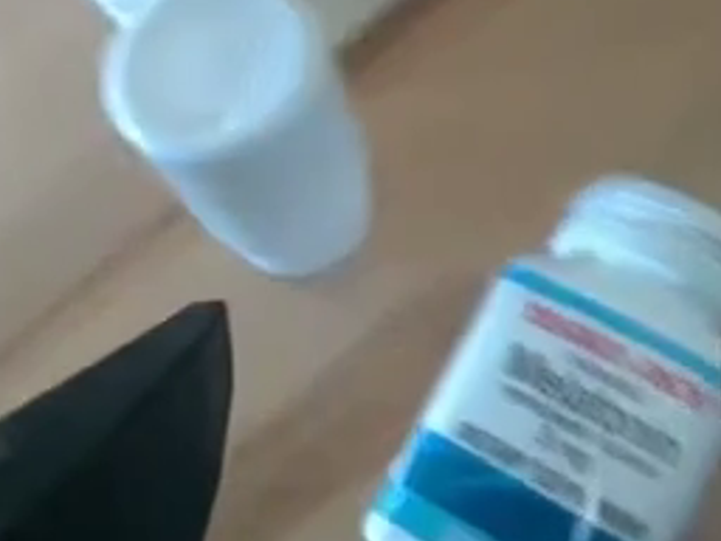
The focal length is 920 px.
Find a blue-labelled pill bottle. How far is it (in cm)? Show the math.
Pixel: (573, 415)
Edge pixels: (460, 344), (710, 480)
Apparent size = √((710 − 460)² + (480 − 344)²) = 285 px
Physical size ≈ 4.8 cm
Distance from the camera = focal length × physical size / apparent size = 920 × 4.8 / 285 = 15.5 cm
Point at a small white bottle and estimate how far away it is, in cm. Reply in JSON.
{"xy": [235, 119], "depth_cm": 14.5}
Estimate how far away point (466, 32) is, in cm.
23.5
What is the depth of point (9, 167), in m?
0.236
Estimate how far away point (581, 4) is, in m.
0.233
